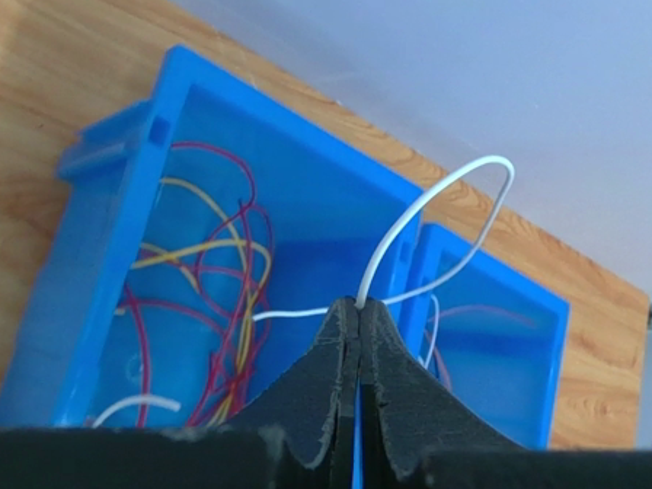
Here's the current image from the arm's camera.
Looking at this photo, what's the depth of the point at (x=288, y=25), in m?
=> About 0.364m from the camera.
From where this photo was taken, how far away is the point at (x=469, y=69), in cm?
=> The camera is 36.1cm from the point at (x=469, y=69).
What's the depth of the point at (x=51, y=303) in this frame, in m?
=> 0.285m, roughly.
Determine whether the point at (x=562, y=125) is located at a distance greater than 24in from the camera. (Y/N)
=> N
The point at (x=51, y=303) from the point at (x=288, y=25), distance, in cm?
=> Estimated: 19.9cm.
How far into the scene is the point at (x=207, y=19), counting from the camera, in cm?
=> I'd estimate 37.9cm.
